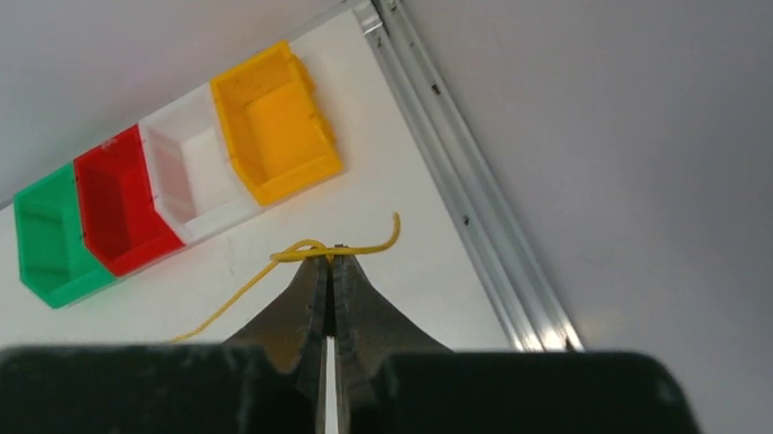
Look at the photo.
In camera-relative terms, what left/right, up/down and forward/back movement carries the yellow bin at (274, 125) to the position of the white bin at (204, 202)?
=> left by 10.1cm, then down by 10.9cm, then forward by 1.1cm
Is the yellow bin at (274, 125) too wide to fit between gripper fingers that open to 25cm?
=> no
